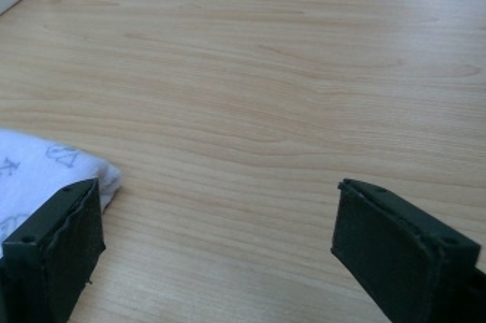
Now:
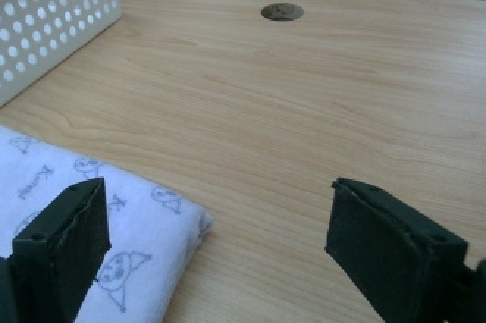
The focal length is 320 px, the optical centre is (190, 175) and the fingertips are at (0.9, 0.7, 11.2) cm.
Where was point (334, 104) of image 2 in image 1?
[260, 48]
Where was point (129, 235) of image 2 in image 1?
[18, 197]
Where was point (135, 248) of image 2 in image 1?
[22, 210]
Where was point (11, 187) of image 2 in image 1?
out of view
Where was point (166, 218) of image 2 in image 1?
[57, 173]
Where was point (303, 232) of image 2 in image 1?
[223, 177]
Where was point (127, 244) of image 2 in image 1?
[14, 208]
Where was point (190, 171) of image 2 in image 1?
[103, 129]
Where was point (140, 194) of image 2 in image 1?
[34, 154]
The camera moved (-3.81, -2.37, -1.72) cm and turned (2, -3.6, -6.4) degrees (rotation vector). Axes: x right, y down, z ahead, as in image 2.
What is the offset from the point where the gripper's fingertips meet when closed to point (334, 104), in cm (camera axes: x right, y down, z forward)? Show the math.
Match in image 1: (260, 48)
Lens distortion: small
Without the rotation = (260, 48) rotated by (-2, 3.6, 6.4) degrees = (294, 68)
Parallax in x = 294 - 334 = -40 px
Pixels from centre = 294 - 190 = 104 px
Depth = (focal length × move right - pixels from centre × move ahead) / parallax = (320 × (-3.81) - 104 × (-1.72)) / (-40) = (-1219.2 - (-178.88)) / (-40) = -1040.32 / (-40) = 26.0 cm
Right of the camera = (x - centre x) × depth / focal length = (334 - 190) × 26.0 / 320 = 11.7 cm
Down from the camera = (y - centre y) × depth / focal length = (104 - 175) × 26.0 / 320 = -5.8 cm
From the fingertips = (right, down, depth) - fingertips = (11.7, -5.8, 26.0) - (0.9, 0.7, 11.2) = (10.8, -6.5, 14.8) cm
Between the fingers? no
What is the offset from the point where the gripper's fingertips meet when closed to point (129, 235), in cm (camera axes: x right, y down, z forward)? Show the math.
Match in image 1: (18, 197)
Lens distortion: small
Without the rotation = (18, 197) rotated by (-2, 3.6, 6.4) degrees = (41, 190)
Parallax in x = 41 - 129 = -88 px
Pixels from centre = 41 - 190 = -149 px
Depth = (focal length × move right - pixels from centre × move ahead) / parallax = (320 × (-3.81) - (-149) × (-1.72)) / (-88) = (-1219.2 - 256.28) / (-88) = -1475.48 / (-88) = 16.8 cm
Right of the camera = (x - centre x) × depth / focal length = (129 - 190) × 16.8 / 320 = -3.2 cm
Down from the camera = (y - centre y) × depth / focal length = (235 - 175) × 16.8 / 320 = 3.1 cm
From the fingertips = (right, down, depth) - fingertips = (-3.2, 3.1, 16.8) - (0.9, 0.7, 11.2) = (-4.1, 2.4, 5.6) cm
Between the fingers? no
